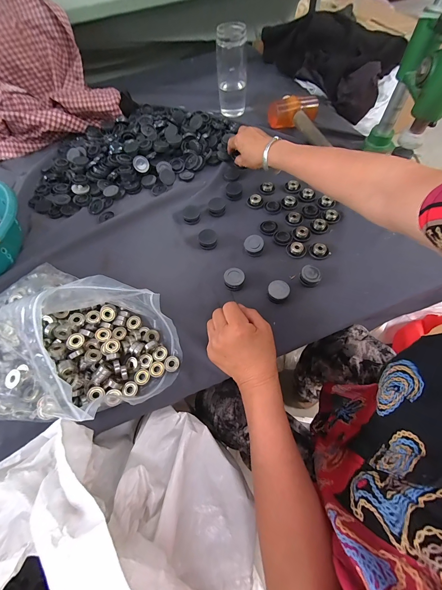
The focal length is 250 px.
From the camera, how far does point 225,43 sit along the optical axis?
54.2 cm

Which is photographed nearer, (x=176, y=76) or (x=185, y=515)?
(x=185, y=515)

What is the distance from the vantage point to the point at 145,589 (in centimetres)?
19.9

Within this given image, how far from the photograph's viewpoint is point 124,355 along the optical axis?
36.4 centimetres

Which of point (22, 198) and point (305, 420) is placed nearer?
point (22, 198)

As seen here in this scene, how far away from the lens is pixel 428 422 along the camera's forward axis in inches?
8.47

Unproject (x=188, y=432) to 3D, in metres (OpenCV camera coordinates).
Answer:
(-0.043, 0.182, 0.335)

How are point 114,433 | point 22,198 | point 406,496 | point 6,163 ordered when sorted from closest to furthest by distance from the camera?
point 406,496, point 114,433, point 22,198, point 6,163

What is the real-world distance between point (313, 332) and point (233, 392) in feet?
0.501

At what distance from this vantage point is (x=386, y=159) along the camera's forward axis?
0.319m

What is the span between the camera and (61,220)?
521mm

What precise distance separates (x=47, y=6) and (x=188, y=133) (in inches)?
16.50

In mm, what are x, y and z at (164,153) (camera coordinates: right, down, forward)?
(-126, -316, 566)

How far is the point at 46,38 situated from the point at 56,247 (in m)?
0.527

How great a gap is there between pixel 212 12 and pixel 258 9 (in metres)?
0.154

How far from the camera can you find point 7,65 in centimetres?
57.7

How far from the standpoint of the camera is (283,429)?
0.291 meters

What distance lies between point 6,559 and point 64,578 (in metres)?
0.092

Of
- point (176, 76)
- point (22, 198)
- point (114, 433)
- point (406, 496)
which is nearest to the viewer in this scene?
point (406, 496)

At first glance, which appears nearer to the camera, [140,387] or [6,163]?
[140,387]

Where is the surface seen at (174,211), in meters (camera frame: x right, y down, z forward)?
(-0.092, -0.164, 0.500)

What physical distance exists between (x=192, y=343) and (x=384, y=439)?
25.2cm

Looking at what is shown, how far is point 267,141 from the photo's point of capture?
481 millimetres
